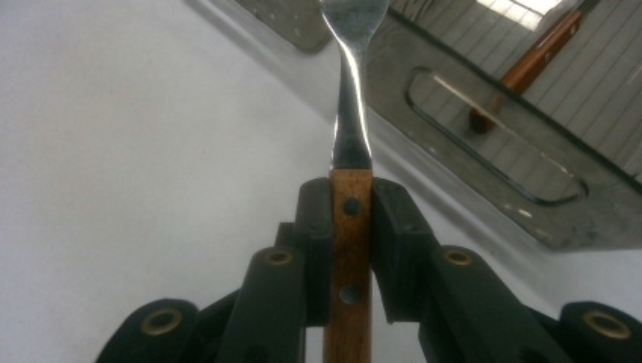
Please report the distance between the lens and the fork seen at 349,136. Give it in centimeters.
8.7 cm.
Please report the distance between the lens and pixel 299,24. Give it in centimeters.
18.6 cm.
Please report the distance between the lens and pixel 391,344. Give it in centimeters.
16.5 cm.
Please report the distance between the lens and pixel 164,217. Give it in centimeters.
18.3 cm.
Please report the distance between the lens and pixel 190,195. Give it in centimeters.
18.6 cm.
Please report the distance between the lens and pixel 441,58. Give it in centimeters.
12.6 cm.
